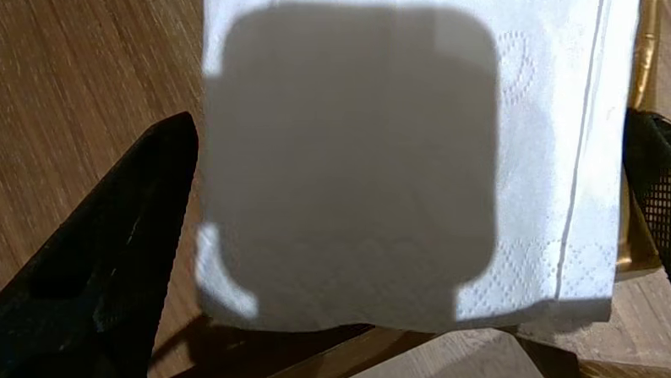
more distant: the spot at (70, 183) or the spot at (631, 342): spot at (70, 183)
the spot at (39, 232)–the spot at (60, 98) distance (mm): 72
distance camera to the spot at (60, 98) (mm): 293
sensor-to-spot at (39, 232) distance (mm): 295
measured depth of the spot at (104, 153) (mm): 288
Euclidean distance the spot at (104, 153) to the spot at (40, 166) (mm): 38
